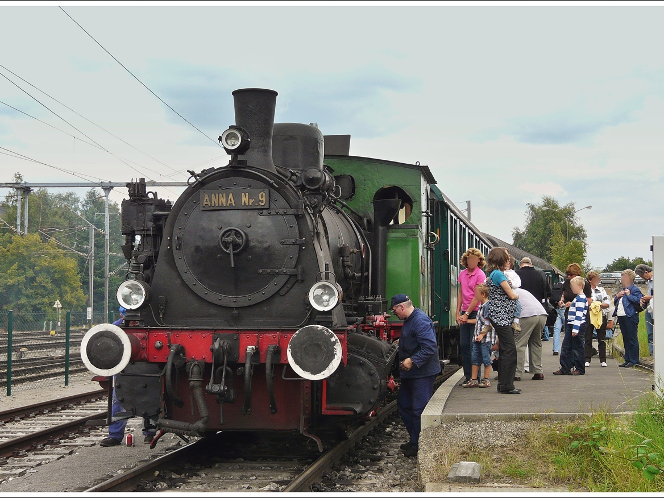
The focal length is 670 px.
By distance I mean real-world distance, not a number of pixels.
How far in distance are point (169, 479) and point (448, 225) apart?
6956 millimetres

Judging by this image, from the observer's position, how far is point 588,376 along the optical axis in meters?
8.78

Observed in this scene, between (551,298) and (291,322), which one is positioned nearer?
(291,322)

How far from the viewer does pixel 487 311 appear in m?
7.44

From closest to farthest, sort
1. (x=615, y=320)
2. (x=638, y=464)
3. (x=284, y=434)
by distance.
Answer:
(x=638, y=464) → (x=284, y=434) → (x=615, y=320)

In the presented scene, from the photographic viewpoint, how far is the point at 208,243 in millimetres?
6290

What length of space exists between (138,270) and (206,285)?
34.5 inches

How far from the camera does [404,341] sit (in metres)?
6.67

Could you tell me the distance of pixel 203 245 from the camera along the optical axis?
20.7 ft

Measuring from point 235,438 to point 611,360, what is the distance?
7693 mm

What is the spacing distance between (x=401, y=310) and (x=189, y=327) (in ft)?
6.75

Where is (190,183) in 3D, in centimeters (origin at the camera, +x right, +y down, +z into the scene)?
(-138, -64, 656)

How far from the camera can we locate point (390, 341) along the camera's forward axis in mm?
7913

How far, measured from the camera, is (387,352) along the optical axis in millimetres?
6273

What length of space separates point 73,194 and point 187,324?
59836 mm

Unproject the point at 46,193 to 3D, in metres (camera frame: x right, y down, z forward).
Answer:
(-21.31, -4.18, 50.14)

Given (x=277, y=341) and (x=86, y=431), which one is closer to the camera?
(x=277, y=341)

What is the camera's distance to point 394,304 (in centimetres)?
665

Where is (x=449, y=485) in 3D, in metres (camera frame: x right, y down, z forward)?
(0.80, 1.62, 4.60)

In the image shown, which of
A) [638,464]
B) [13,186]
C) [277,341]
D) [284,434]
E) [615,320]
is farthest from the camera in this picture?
[13,186]

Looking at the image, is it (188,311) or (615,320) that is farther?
(615,320)

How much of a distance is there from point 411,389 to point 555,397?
1446 millimetres

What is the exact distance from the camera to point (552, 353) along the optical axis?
576 inches
